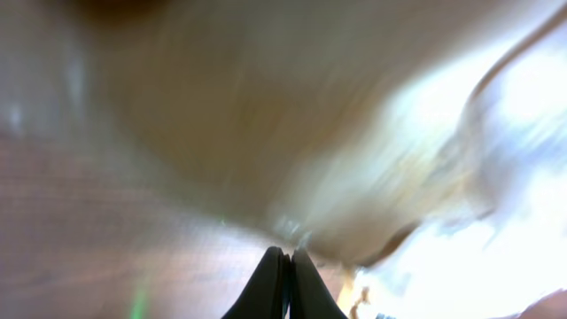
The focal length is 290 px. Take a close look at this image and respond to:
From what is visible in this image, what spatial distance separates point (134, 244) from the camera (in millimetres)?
113

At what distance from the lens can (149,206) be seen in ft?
0.313

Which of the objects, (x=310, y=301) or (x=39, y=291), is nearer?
(x=310, y=301)

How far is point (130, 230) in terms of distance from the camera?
4.17 inches

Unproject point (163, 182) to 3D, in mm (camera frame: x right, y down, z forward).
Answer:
(-37, 7, 88)

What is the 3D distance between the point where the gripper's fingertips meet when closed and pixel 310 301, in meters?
0.036

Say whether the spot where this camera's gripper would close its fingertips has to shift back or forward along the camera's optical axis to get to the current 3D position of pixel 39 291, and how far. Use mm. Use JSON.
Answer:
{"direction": "forward", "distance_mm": 42}

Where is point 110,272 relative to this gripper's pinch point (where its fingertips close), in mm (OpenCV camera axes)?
(-78, 18, 35)

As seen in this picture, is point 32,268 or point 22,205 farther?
point 32,268

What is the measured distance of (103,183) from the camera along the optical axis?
8.5 cm

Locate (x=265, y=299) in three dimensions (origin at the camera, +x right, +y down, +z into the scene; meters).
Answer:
(-0.004, 0.030, 0.062)

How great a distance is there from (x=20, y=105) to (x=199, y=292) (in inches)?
5.08

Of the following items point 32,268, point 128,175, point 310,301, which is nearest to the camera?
point 310,301

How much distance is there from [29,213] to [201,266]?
69mm

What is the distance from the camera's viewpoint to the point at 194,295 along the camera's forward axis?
162mm

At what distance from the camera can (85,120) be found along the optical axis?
6.9 cm

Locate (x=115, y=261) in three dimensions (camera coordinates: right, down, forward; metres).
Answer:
(-0.073, 0.044, 0.123)

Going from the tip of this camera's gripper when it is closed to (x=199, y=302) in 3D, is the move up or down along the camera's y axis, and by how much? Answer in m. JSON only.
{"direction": "down", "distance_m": 0.052}

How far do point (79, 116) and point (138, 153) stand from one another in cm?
1.6

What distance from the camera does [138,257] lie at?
0.122 m

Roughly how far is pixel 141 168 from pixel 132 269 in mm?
72

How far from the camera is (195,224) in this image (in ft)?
0.354

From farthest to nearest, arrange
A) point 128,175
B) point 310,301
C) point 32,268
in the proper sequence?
point 32,268, point 128,175, point 310,301

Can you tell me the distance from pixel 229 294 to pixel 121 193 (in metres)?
0.105

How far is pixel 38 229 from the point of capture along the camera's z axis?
0.100 metres

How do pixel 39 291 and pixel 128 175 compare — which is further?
pixel 39 291
